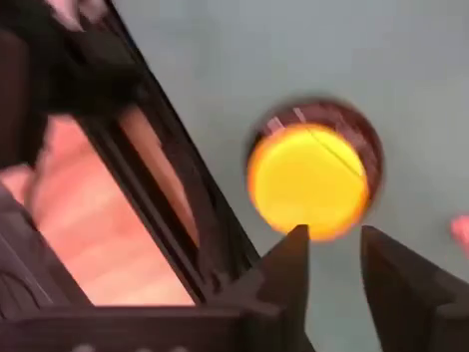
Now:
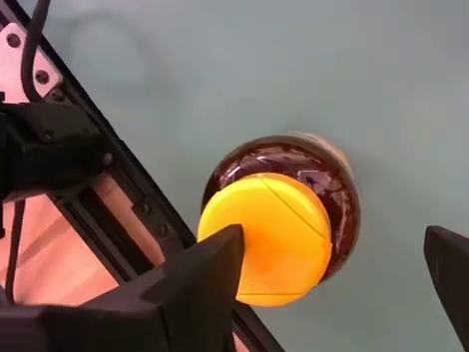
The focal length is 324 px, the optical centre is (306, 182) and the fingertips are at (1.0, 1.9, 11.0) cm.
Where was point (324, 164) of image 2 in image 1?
[358, 127]
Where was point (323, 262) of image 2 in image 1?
[362, 205]
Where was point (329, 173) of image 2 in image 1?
[362, 134]
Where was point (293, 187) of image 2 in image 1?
[338, 139]
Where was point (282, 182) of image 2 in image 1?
[329, 134]
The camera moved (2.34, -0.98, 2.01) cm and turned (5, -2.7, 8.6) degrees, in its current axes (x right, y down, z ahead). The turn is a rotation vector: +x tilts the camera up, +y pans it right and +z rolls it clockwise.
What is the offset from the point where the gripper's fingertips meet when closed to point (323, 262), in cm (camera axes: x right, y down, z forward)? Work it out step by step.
In image 1: (362, 205)
Lens distortion: small
Corrected for the turn = (362, 205) rotated by (-5, 2.7, -8.6) degrees = (383, 224)
Shift in x = 383 - 323 = 60 px
Pixels from centre = 383 - 306 = 77 px
Depth = (focal length · move right - pixels from centre · move ahead) / shift = (324 · 2.34 - 77 · 2.01) / 60 = (758.16 - 154.77) / 60 = 603.39 / 60 = 10.1 cm
Right of the camera = (x - centre x) · depth / focal length = (323 - 306) · 10.1 / 324 = 0.5 cm
Down from the camera = (y - centre y) · depth / focal length = (262 - 182) · 10.1 / 324 = 2.5 cm
Offset = (right, down, depth) - fingertips = (0.5, 2.5, 10.1) - (1.0, 1.9, 11.0) = (-0.5, 0.6, -0.9) cm
Between the fingers? yes
